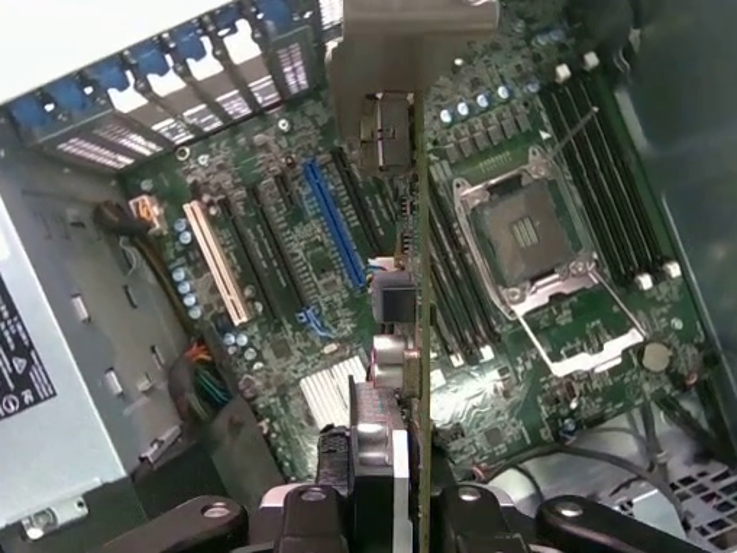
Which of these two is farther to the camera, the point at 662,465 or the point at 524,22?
the point at 662,465

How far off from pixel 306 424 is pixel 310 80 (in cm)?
22.7

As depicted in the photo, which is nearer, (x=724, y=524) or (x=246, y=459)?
(x=246, y=459)

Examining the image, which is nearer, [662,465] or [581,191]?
[581,191]

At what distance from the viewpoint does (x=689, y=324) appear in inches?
15.54

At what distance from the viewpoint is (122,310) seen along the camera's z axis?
1.004 feet

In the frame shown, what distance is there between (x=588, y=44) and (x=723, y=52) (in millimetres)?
120

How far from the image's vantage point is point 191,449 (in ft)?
0.874

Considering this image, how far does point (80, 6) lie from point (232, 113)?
14.6 cm

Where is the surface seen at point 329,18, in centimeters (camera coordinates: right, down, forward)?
(-2.2, -14.7, 32.3)

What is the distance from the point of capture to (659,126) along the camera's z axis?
0.358m

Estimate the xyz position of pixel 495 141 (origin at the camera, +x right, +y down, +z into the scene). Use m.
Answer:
(0.084, -0.090, 0.381)

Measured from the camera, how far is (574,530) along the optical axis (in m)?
0.095

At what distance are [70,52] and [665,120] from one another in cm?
32.4

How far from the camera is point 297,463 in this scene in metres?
0.387

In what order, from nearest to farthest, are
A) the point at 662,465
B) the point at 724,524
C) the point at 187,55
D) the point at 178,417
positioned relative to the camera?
the point at 187,55 → the point at 178,417 → the point at 724,524 → the point at 662,465

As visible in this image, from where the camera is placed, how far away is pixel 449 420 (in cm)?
39.0

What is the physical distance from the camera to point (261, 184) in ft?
1.248

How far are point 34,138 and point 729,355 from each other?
17.02 inches

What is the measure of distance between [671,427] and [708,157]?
0.201 meters

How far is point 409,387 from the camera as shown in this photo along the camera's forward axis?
130mm

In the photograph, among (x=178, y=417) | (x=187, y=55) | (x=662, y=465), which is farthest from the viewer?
(x=662, y=465)

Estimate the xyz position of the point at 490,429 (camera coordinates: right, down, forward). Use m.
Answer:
(0.083, 0.105, 0.392)
